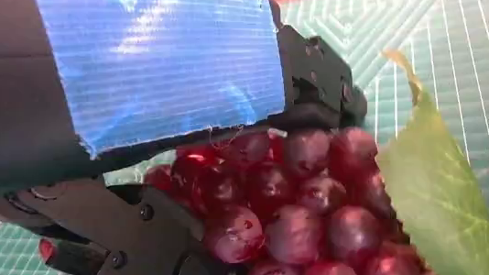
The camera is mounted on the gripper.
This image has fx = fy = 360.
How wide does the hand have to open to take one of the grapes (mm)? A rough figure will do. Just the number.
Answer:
16
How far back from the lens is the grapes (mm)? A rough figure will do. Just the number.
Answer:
98
